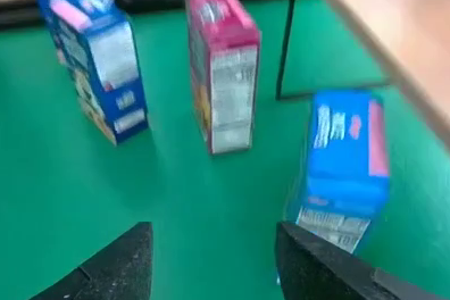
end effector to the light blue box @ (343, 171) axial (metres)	0.08
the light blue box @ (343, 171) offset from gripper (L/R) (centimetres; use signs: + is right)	7
